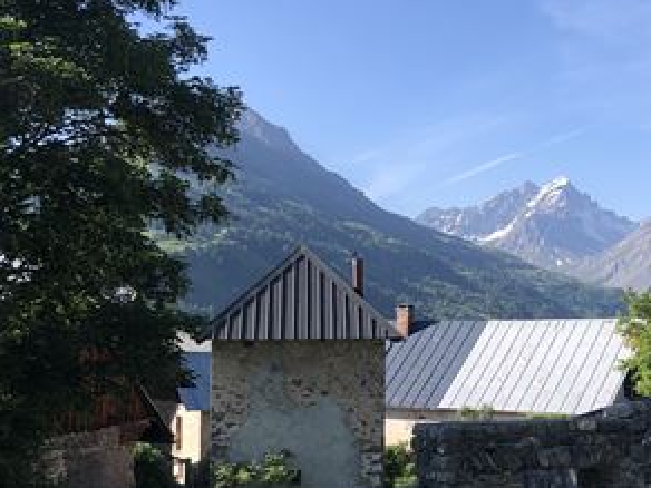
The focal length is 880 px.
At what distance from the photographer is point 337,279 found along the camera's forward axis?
21.8 meters

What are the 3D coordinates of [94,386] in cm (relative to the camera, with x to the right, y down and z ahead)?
(-323, 204, 1270)

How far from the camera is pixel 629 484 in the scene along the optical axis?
11087mm

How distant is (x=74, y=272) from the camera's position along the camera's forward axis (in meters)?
13.2

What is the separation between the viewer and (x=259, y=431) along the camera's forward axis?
67.9 feet

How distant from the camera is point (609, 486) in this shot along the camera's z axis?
11091mm

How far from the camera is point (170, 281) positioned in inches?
552

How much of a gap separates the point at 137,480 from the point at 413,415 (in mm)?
12687

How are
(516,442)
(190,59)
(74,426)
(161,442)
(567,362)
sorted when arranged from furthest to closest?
(567,362)
(161,442)
(74,426)
(190,59)
(516,442)

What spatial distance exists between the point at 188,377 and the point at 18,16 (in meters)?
5.33

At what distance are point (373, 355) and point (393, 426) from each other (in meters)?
14.9

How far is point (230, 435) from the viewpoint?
67.9 ft

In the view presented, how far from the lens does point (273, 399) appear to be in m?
20.8

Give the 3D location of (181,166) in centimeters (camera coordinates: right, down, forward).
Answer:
(-212, -113, 1371)

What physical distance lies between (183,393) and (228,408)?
19.4 m

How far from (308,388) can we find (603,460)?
34.6ft

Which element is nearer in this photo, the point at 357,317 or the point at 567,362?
the point at 357,317

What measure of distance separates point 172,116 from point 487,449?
672cm

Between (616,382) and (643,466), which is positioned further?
(616,382)

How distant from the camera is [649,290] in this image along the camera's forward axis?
1206 inches

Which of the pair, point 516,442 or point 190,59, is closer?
point 516,442

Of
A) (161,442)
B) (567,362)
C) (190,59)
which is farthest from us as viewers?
(567,362)

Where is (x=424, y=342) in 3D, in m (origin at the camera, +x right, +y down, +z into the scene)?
(4.35, 4.31, 38.01)
